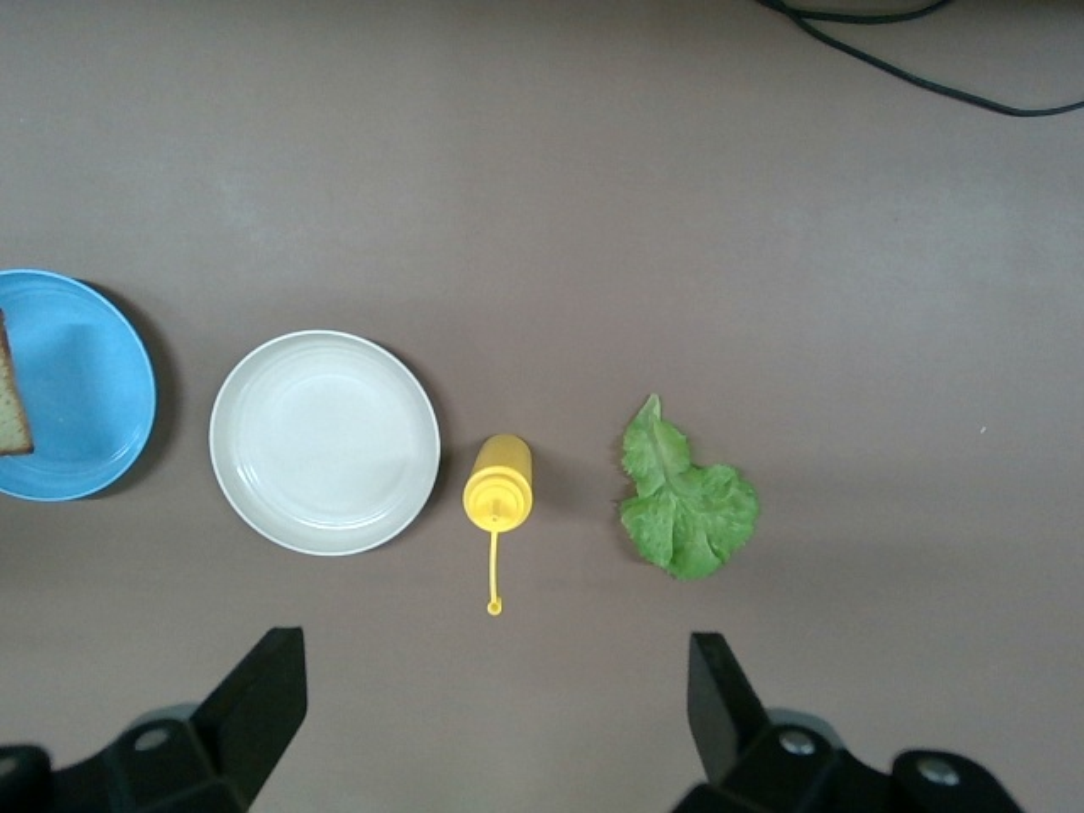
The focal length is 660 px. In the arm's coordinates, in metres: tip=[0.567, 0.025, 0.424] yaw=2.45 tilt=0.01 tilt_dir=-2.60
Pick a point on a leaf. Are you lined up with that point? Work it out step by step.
Leaf: at (690, 515)
Where the gripper would land: (528, 423)
Offset right in the image ≈ 0.143 m
Offset up in the image ≈ -0.084 m
Image right, in the arm's axes = (cos(yaw), sin(yaw)) = (cos(2.45), sin(2.45)) = (-0.770, 0.638)
Image up, in the arm's axes = (-sin(yaw), cos(yaw)) = (-0.638, -0.770)
Move = offset right × image right + offset up × image up = 0.143 × (-0.770, 0.638) + (-0.084) × (-0.638, -0.770) = (-0.057, 0.156) m
New position = tip + move = (0.567, 0.025) + (-0.057, 0.156) = (0.510, 0.181) m
Length of the move = √((-0.057)² + 0.156²) = 0.166 m
Lined up (within 0.02 m)? 0.166 ≥ 0.02, so no
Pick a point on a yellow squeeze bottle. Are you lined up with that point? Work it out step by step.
Yellow squeeze bottle: at (498, 498)
Where the gripper would land: (528, 423)
Offset right in the image ≈ -0.019 m
Offset up in the image ≈ -0.031 m
Image right, in the arm's axes = (cos(yaw), sin(yaw)) = (cos(2.45), sin(2.45)) = (-0.770, 0.638)
Image up, in the arm's axes = (-sin(yaw), cos(yaw)) = (-0.638, -0.770)
Move = offset right × image right + offset up × image up = -0.019 × (-0.770, 0.638) + (-0.031) × (-0.638, -0.770) = (0.034, 0.012) m
New position = tip + move = (0.567, 0.025) + (0.034, 0.012) = (0.601, 0.037) m
Length of the move = √(0.034² + 0.012²) = 0.036 m
Lined up (within 0.02 m)? 0.036 ≥ 0.02, so no
